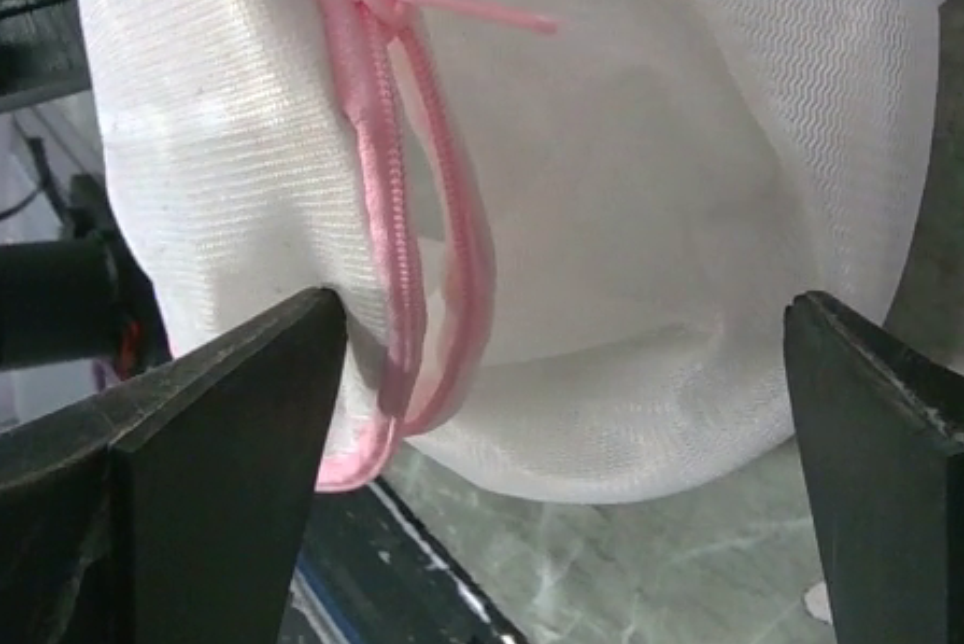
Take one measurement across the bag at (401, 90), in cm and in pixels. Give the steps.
True span ≈ 13.9 cm
Edge pixels: (95, 90), (932, 90)
Span in pixels = 932 − 95 = 837 px
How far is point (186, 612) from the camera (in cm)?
9.3
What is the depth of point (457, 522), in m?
0.275
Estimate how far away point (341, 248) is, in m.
0.132
